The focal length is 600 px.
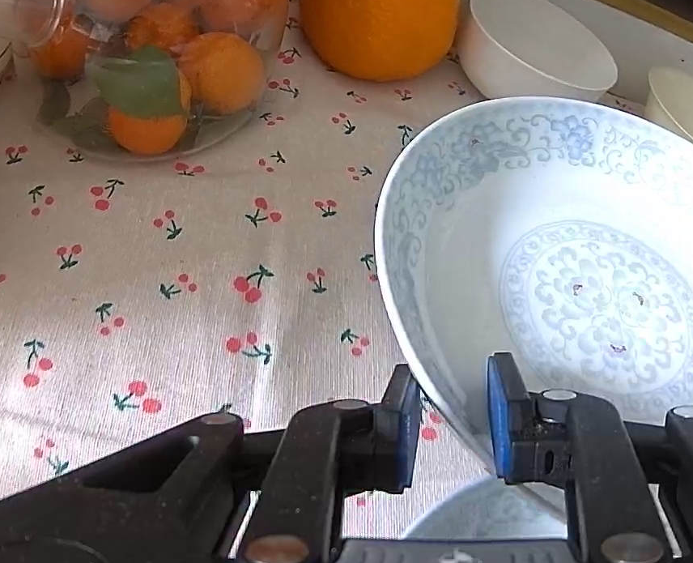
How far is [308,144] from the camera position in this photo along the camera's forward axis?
295 mm

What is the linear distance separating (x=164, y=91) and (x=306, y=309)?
0.11 meters

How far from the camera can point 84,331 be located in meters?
0.21

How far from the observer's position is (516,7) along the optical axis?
1.244 feet

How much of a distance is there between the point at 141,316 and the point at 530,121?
16.3 cm

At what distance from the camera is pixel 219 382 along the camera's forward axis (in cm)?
21.5

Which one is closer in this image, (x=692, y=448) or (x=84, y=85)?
(x=692, y=448)

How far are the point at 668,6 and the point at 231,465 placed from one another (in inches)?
18.64

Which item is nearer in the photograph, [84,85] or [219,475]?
[219,475]

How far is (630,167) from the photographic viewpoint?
21.1cm

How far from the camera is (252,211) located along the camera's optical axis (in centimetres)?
26.2

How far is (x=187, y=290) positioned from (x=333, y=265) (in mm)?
65

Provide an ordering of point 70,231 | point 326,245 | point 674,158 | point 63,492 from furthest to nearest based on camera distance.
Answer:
point 326,245
point 70,231
point 674,158
point 63,492

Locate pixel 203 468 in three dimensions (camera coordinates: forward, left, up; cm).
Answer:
(8.2, 2.1, -2.7)

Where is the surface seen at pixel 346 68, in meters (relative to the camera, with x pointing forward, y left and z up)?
(0.329, 0.003, 0.120)

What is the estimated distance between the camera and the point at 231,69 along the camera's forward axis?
26.3cm

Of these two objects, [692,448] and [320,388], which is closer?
[692,448]

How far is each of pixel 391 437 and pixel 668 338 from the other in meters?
0.13

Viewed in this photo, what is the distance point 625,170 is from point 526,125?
44 mm

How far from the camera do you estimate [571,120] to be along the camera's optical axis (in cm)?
21.1

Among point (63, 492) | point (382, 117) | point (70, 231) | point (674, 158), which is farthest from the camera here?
point (382, 117)

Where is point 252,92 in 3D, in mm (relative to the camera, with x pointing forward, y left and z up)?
(283, 48, 90)

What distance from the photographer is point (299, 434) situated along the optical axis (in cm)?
9.2
